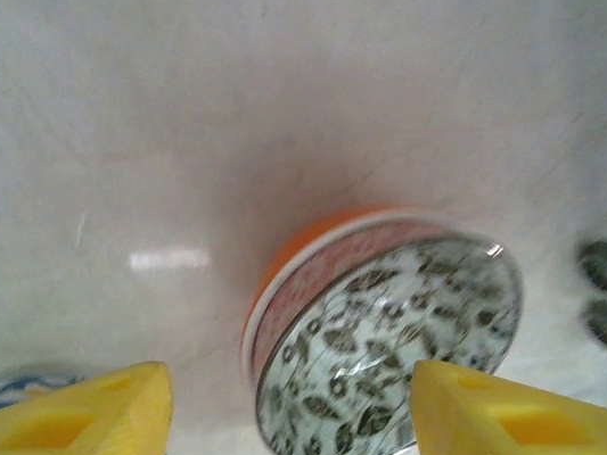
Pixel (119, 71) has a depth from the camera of 17 cm.
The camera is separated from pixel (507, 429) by 7 cm.
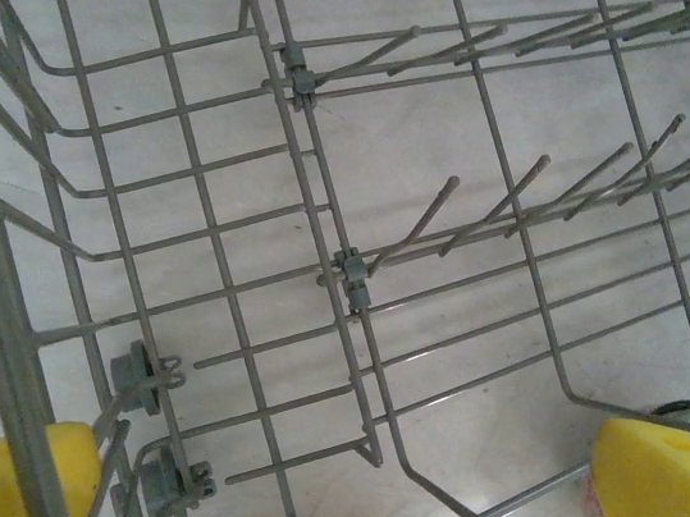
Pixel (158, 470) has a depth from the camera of 23 cm.
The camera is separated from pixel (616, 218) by 36 cm.
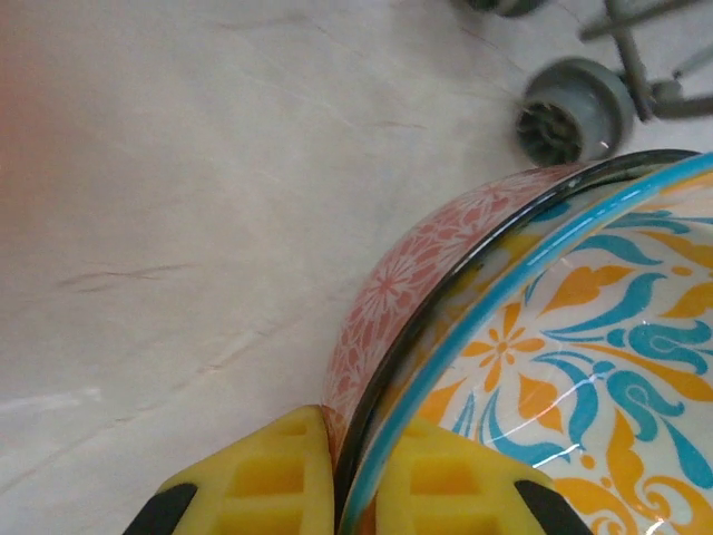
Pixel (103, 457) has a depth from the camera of 12 cm.
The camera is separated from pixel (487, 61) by 14 cm.
